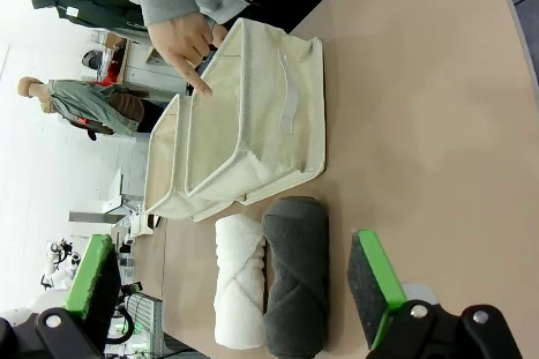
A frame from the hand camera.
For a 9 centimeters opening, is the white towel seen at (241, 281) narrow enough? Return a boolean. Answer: True
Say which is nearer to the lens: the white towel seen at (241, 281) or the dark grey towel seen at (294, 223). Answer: dark grey towel
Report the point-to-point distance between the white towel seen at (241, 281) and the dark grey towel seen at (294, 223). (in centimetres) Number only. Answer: 17.3
